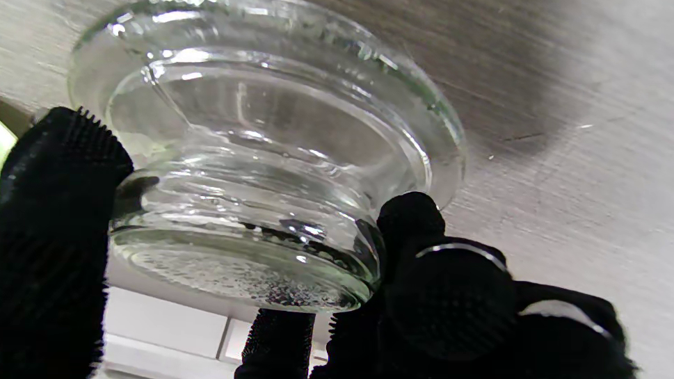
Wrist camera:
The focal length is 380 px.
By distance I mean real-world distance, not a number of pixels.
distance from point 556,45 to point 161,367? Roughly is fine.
511 mm
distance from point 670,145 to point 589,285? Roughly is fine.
105 mm
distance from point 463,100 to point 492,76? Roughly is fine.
9 mm
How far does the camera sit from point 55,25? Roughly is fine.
101 mm
